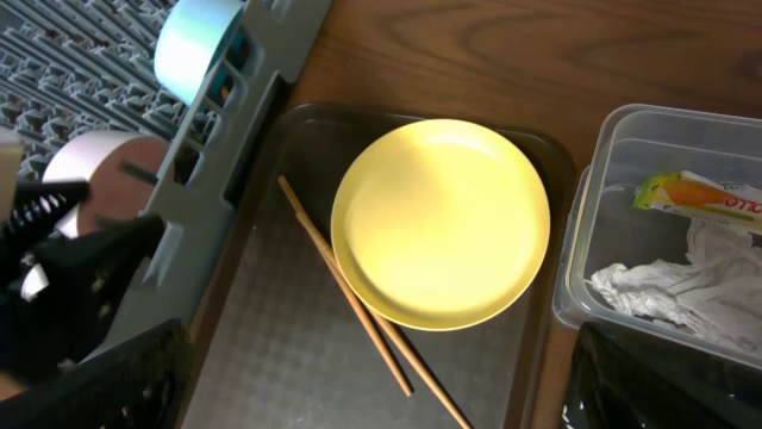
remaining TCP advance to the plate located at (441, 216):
0.245 meters
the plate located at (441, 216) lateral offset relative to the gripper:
right by 0.056 meters
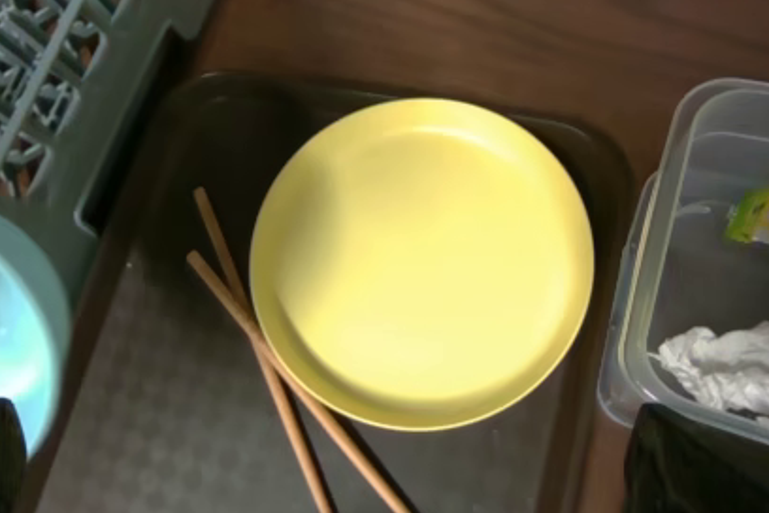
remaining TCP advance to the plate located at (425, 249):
0.243 meters
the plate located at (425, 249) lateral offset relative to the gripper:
right by 0.060 meters
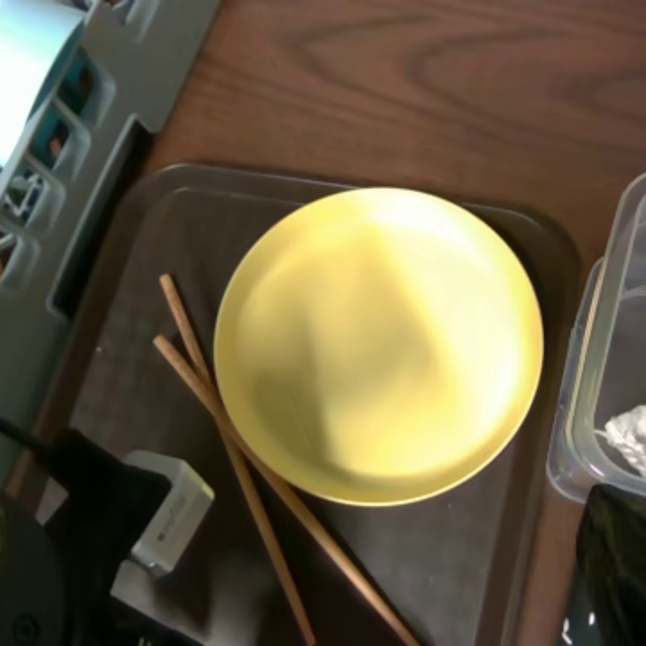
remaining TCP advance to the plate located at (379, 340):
0.240 meters
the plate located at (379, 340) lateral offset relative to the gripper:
right by 0.055 meters
